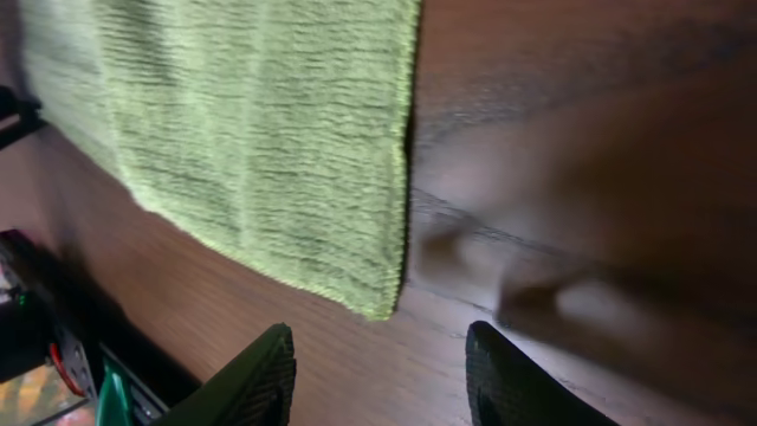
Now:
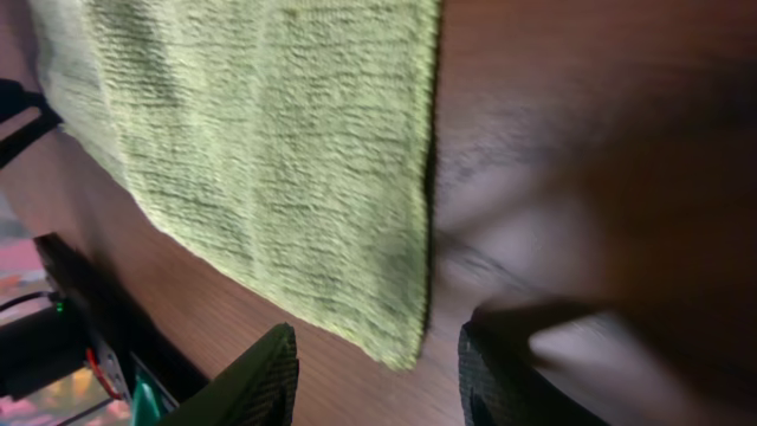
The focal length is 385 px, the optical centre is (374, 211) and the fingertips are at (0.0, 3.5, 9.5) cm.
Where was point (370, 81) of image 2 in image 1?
[361, 55]
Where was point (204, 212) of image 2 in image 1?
[193, 186]
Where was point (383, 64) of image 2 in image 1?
[373, 41]
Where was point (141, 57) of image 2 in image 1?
[140, 37]
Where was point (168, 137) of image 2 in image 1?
[161, 115]
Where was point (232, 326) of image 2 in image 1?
[212, 306]
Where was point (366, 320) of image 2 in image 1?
[348, 276]
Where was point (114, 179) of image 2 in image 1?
[95, 163]
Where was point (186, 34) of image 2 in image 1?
[187, 17]
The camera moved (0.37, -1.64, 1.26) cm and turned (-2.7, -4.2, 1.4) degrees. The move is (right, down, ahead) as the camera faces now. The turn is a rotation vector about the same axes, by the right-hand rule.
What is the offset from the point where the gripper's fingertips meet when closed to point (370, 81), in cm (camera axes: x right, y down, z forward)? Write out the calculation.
In image 1: (361, 55)
Lens distortion: small
With the camera's turn undone = (361, 55) rotated by (2.7, 4.2, -1.4) degrees = (385, 34)
Shift in y = 34 - 81 = -47 px
Pixels from centre = 34 - 211 = -177 px
Depth = (focal length * move down - pixels from centre * move ahead) / shift = (385 * (-1.64) - (-177) * 1.26) / (-47) = (-631.4 - (-223.02)) / (-47) = -408.38 / (-47) = 8.7 cm
Right of the camera = (x - centre x) * depth / focal length = (370 - 374) * 8.7 / 385 = -0.1 cm
Down from the camera = (y - centre y) * depth / focal length = (81 - 211) * 8.7 / 385 = -2.9 cm
From the fingertips = (right, down, depth) - fingertips = (-0.1, -2.9, 8.7) - (0.0, 3.5, 9.5) = (-0.1, -6.4, -0.8) cm
Between the fingers? no
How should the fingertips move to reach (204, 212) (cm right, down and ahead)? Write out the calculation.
In image 1: (193, 186)
Lens distortion: small
With the camera's turn undone = (193, 186) rotated by (2.7, 4.2, -1.4) degrees = (225, 173)
Shift in y = 173 - 212 = -39 px
Pixels from centre = 173 - 211 = -38 px
Depth = (focal length * move down - pixels from centre * move ahead) / shift = (385 * (-1.64) - (-38) * 1.26) / (-39) = (-631.4 - (-47.88)) / (-39) = -583.52 / (-39) = 15.0 cm
Right of the camera = (x - centre x) * depth / focal length = (204 - 374) * 15.0 / 385 = -6.6 cm
Down from the camera = (y - centre y) * depth / focal length = (212 - 211) * 15.0 / 385 = 0.0 cm
From the fingertips = (right, down, depth) - fingertips = (-6.6, 0.0, 15.0) - (0.0, 3.5, 9.5) = (-6.6, -3.5, 5.5) cm
Between the fingers? no
